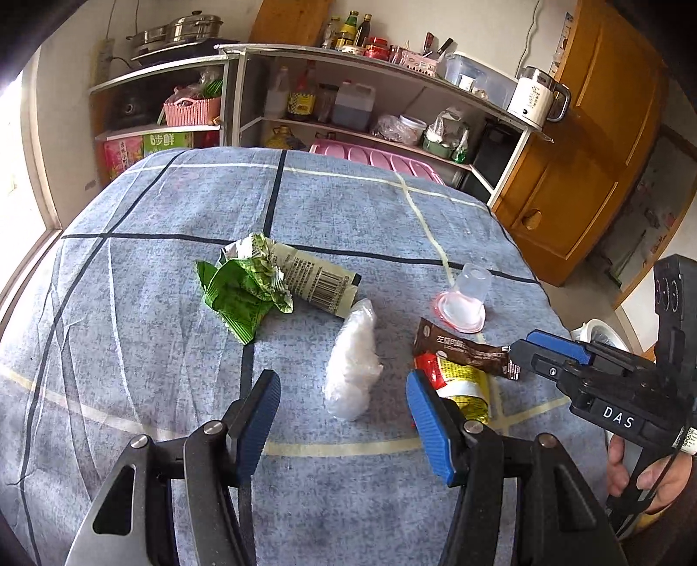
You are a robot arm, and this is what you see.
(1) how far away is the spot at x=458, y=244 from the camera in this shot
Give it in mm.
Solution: Approx. 280 millimetres
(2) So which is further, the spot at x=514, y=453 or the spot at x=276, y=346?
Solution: The spot at x=276, y=346
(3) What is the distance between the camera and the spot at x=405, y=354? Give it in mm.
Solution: Approx. 174 millimetres
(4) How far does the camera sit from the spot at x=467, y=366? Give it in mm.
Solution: Approx. 157 millimetres
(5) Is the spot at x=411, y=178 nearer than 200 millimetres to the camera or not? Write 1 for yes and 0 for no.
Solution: 0
